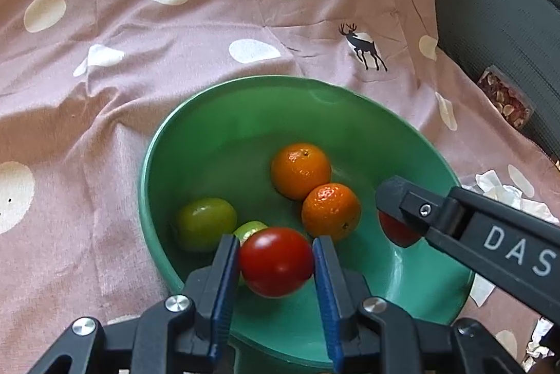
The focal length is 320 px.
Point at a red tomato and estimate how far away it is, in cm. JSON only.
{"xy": [277, 264], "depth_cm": 10.9}
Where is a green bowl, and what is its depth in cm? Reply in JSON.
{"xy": [156, 148], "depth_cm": 15.8}
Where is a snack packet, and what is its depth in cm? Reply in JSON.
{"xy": [505, 99], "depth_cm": 46.0}
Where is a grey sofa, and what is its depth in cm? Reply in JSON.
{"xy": [536, 35], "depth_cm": 46.0}
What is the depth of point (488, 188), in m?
0.315
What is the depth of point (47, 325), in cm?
13.7
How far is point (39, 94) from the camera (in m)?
0.249
